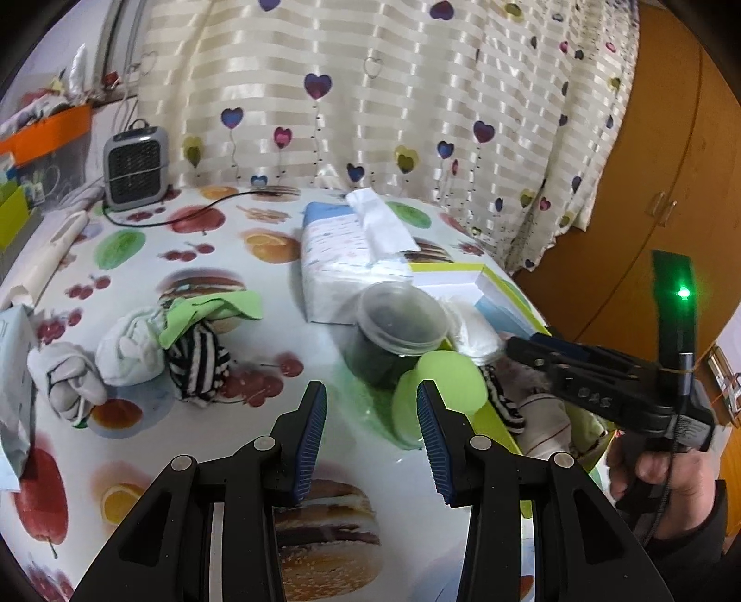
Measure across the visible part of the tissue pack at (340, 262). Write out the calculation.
Actual size ≈ 9.4 cm
Endpoints: (301, 261), (409, 265)
Size in pixels = sqrt((409 - 301)^2 + (265 - 261)^2) = 108 px
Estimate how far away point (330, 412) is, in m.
0.200
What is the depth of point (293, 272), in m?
0.306
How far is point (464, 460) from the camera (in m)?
0.070
